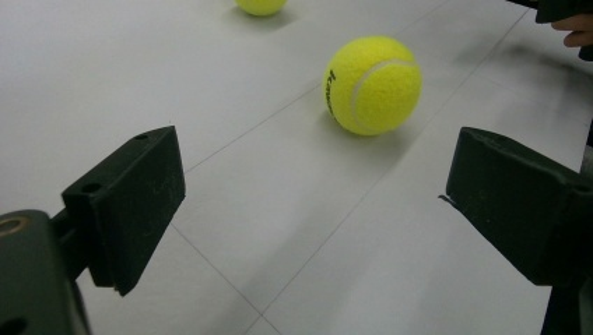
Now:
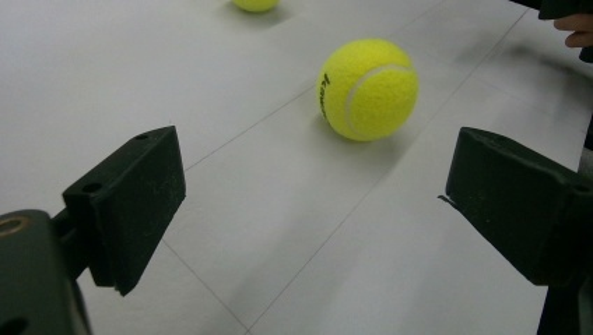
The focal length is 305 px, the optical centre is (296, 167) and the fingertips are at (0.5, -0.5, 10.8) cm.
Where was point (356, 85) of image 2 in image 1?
[361, 80]
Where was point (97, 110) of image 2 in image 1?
[105, 111]
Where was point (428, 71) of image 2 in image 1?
[431, 70]
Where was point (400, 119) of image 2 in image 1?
[405, 112]
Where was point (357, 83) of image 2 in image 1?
[362, 77]
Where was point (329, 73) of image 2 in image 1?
[335, 69]
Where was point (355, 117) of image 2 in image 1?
[361, 111]
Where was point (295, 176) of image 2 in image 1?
[303, 170]
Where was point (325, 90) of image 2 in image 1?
[331, 85]
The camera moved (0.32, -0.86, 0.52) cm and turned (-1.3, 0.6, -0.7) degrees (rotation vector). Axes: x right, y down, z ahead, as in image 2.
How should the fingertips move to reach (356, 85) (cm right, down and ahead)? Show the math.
Match in image 1: (361, 80)
Lens distortion: small
With the camera's turn undone = (361, 80) rotated by (1.3, -0.6, 0.7) degrees = (359, 73)
Shift in y = 73 - 85 = -12 px
Pixels from centre = 73 - 167 = -94 px
Depth = (focal length * move down - pixels from centre * move ahead) / shift = (305 * (-0.86) - (-94) * 0.52) / (-12) = (-262.3 - (-48.88)) / (-12) = -213.42 / (-12) = 17.8 cm
Right of the camera = (x - centre x) * depth / focal length = (356 - 296) * 17.8 / 305 = 3.5 cm
Down from the camera = (y - centre y) * depth / focal length = (85 - 167) * 17.8 / 305 = -4.8 cm
Offset = (right, down, depth) - fingertips = (3.5, -4.8, 17.8) - (0.5, -0.5, 10.8) = (3.0, -4.3, 7.0) cm
Between the fingers? no
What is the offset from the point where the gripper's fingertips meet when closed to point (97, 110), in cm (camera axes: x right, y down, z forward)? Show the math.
Match in image 1: (105, 111)
Lens distortion: small
With the camera's turn undone = (105, 111) rotated by (1.3, -0.6, 0.7) degrees = (100, 101)
Shift in y = 101 - 110 = -9 px, too small to triangulate
Depth by eye ~ 20.5 cm
Right of the camera = (x - centre x) * depth / focal length = (97 - 296) * 20.5 / 305 = -13.4 cm
Down from the camera = (y - centre y) * depth / focal length = (110 - 167) * 20.5 / 305 = -3.8 cm
Offset = (right, down, depth) - fingertips = (-13.4, -3.8, 20.5) - (0.5, -0.5, 10.8) = (-13.9, -3.3, 9.7) cm
Between the fingers? no
